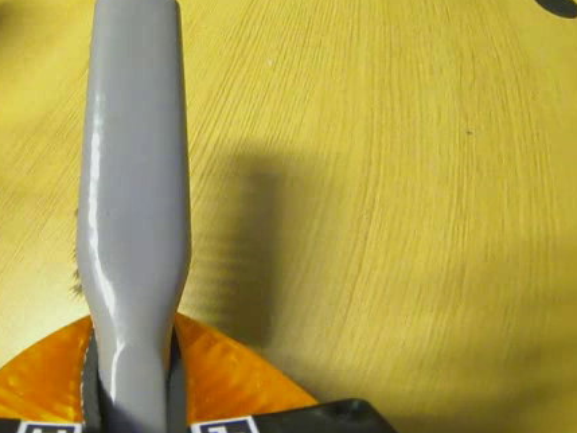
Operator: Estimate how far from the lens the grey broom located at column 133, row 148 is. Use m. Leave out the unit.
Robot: 0.108
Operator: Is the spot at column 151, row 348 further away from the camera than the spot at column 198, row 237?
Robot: No
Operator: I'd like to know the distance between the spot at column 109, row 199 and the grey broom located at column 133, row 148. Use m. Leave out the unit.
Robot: 0.017
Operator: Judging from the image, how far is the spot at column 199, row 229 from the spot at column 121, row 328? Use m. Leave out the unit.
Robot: 0.109
